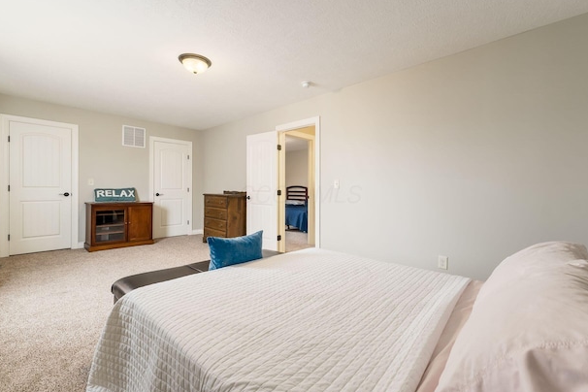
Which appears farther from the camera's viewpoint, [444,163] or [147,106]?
[147,106]

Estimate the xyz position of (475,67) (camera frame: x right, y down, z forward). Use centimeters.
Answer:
(170, -120, 236)

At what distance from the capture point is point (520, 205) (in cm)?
216

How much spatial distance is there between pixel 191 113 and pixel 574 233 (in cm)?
509

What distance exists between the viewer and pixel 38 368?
163cm

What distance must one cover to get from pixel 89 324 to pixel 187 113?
353cm

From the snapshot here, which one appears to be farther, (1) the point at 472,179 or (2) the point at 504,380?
(1) the point at 472,179

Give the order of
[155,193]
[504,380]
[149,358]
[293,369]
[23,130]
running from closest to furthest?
[504,380] → [293,369] → [149,358] → [23,130] → [155,193]

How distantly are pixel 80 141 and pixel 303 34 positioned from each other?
4.39 m

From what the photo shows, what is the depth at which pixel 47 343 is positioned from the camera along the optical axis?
6.14ft

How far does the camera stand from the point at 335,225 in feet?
11.5

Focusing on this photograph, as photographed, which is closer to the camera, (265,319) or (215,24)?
(265,319)

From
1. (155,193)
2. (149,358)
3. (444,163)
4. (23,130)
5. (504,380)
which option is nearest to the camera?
(504,380)

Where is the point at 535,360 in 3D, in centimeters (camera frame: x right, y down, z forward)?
(45, 31, 48)

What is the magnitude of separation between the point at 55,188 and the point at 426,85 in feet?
18.4

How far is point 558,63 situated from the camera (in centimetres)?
199

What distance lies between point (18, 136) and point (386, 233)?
548cm

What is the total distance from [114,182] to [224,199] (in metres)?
2.16

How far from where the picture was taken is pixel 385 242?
3.00m

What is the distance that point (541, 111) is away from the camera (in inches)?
81.0

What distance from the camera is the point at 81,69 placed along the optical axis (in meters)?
2.93

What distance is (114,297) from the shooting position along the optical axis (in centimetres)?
175

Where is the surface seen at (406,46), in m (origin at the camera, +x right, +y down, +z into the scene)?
(1.04, -1.38, 2.35)
